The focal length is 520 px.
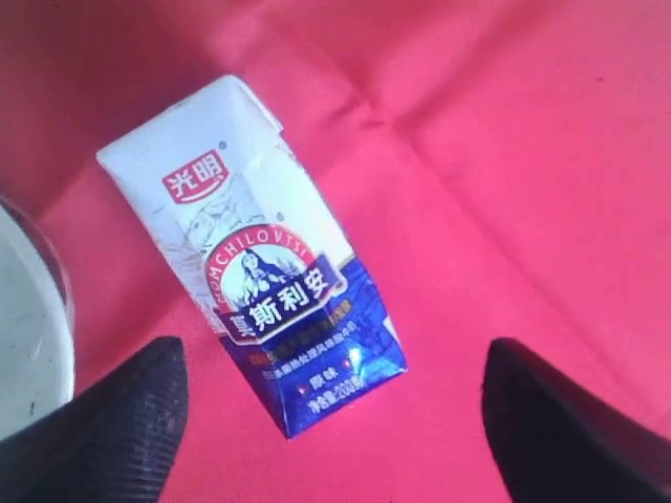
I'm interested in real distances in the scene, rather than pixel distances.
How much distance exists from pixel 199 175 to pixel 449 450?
150mm

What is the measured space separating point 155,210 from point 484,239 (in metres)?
0.119

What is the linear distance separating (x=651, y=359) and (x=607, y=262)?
0.149ft

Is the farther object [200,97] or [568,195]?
[568,195]

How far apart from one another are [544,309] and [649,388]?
2.21 inches

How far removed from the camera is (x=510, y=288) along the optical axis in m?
0.200

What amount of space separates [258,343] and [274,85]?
0.090 meters

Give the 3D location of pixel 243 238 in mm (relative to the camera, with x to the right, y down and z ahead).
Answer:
(-25, 2, 143)

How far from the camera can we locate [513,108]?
18.9cm

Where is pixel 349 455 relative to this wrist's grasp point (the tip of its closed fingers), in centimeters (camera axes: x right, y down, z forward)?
(0.5, 5.6, 8.8)

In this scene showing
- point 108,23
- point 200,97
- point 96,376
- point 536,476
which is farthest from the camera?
point 96,376

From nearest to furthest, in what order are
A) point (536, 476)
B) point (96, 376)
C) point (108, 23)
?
1. point (536, 476)
2. point (108, 23)
3. point (96, 376)

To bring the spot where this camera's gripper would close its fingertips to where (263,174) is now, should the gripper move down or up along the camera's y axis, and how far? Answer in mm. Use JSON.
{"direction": "up", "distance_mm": 50}

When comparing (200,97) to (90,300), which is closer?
(200,97)

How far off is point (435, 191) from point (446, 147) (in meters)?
0.016

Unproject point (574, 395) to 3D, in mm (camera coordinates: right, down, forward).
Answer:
(42, 29, 91)

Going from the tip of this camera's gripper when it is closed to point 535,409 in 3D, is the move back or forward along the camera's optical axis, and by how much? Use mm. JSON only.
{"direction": "back", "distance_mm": 26}

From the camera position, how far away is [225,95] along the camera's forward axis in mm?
142

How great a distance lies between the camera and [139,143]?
14.2 centimetres

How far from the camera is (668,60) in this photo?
0.618 feet

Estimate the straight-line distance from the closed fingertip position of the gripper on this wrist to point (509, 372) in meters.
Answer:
0.038

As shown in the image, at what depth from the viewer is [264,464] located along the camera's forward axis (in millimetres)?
208

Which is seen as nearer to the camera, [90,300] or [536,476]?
[536,476]

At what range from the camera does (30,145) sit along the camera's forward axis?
0.595 feet

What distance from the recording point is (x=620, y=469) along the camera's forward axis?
69mm

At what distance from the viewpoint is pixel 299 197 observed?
0.494 feet

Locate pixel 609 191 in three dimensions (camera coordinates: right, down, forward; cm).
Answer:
(10.4, -1.5, 19.6)
